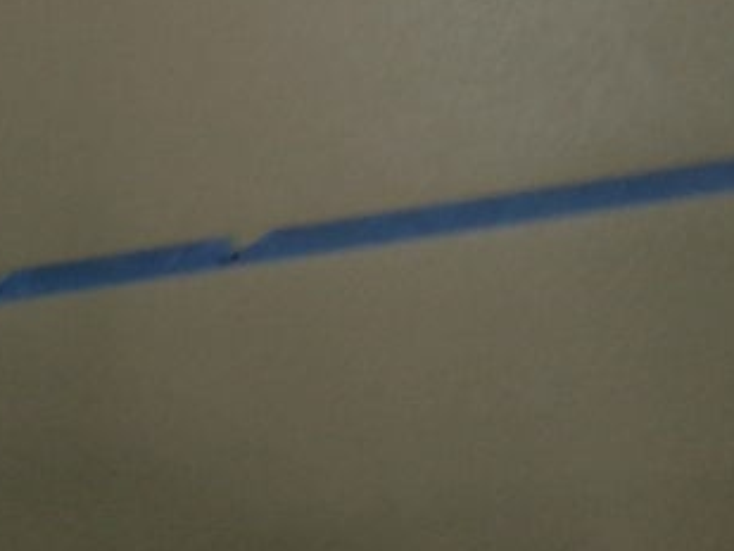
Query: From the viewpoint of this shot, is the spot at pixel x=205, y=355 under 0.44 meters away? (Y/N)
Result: Y
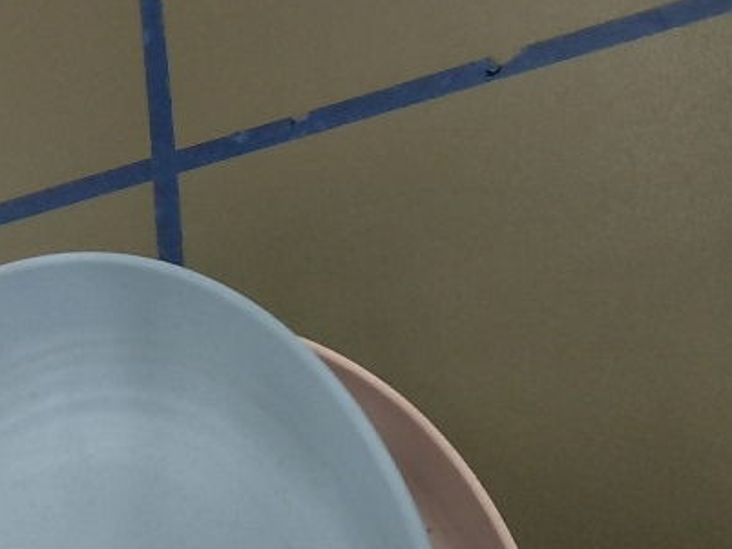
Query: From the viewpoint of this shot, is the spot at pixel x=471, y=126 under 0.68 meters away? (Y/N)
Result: Y
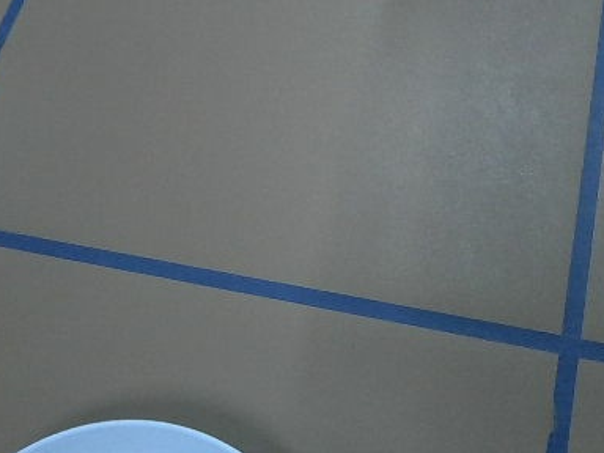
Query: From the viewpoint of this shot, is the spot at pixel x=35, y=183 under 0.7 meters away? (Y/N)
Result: Y
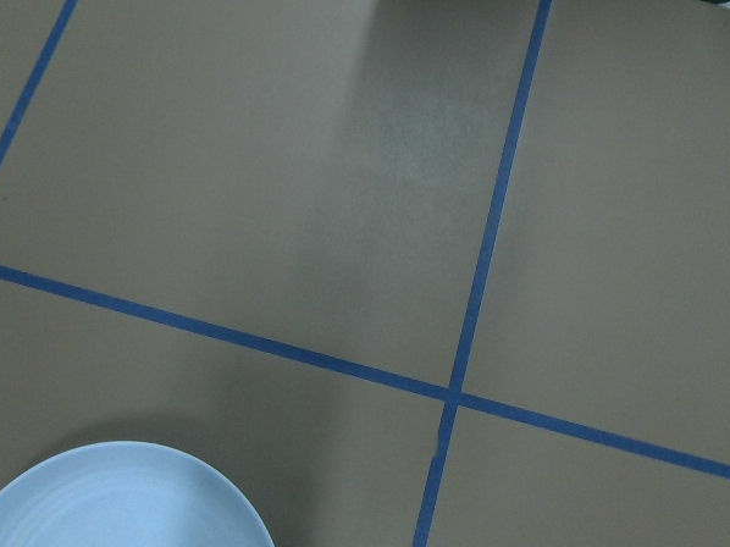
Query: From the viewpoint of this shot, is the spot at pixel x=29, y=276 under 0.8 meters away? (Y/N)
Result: Y
